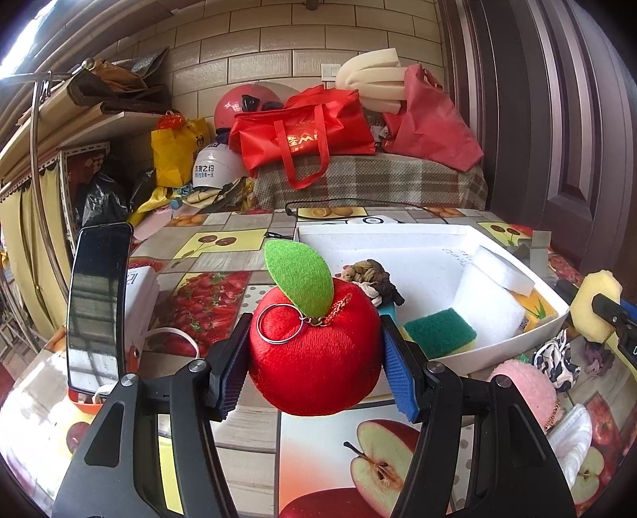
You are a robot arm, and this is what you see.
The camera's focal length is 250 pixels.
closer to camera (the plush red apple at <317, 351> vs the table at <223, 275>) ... the plush red apple
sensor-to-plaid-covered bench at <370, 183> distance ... 653 millimetres
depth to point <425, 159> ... 612 millimetres
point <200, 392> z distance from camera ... 63 millimetres
